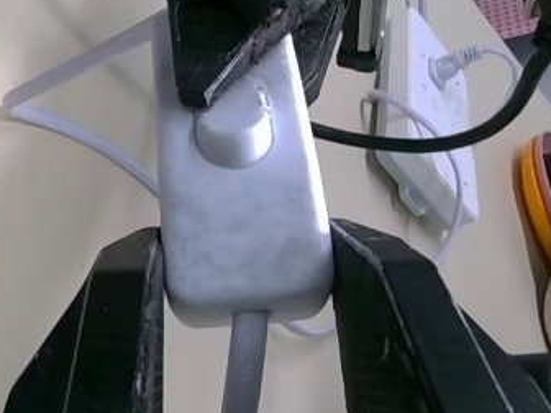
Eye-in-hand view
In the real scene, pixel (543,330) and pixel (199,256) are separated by 0.53 m, point to point.
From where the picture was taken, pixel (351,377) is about 0.09 m away.
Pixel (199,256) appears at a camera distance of 0.09 m.
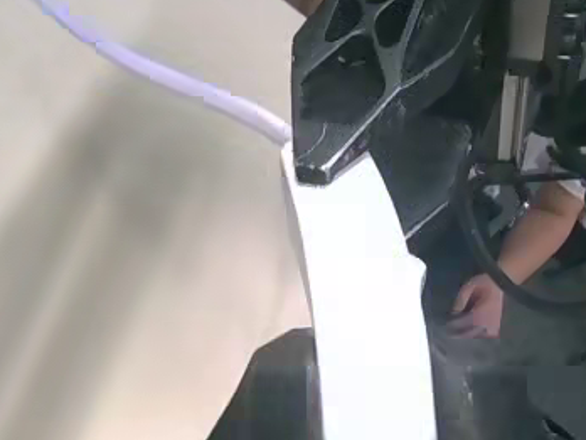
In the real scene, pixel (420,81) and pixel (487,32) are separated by 0.04 m, point to point.
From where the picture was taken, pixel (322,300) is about 0.09 m away.
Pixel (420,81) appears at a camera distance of 0.11 m.
